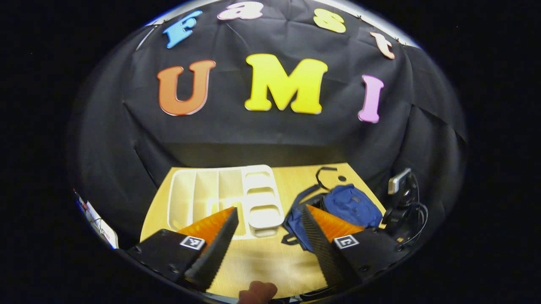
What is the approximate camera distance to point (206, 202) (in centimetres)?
47.9

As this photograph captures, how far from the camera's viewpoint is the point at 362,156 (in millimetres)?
657

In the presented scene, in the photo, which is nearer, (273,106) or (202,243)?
(202,243)

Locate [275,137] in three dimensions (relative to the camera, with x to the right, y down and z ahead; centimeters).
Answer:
(2.7, -9.4, 66.1)

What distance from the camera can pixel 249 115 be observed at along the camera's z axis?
1.936 feet

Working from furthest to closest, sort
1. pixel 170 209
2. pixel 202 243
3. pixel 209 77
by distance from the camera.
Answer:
pixel 209 77
pixel 170 209
pixel 202 243

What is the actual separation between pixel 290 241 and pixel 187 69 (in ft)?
2.989

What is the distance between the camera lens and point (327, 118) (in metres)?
0.592

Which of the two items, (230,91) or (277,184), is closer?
(230,91)

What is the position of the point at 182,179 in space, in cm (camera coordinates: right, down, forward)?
(-32.5, 10.8, 41.1)

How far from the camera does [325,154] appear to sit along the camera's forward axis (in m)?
0.717

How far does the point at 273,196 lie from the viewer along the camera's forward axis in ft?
1.254

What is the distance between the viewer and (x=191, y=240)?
0.066 metres

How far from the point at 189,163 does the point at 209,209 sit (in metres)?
0.384

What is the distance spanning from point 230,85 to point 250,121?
0.720 ft

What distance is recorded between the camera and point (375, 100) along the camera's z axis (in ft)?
1.525

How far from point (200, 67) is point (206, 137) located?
40.1 cm

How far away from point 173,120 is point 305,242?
2.821 feet

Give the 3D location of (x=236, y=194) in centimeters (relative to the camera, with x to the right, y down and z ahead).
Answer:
(-13.9, 18.8, 50.9)

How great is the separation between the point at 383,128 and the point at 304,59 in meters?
0.593

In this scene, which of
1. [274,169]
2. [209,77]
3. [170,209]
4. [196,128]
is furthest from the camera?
[274,169]

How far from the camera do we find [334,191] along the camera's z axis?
47.4 centimetres

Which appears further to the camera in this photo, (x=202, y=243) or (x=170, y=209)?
(x=170, y=209)
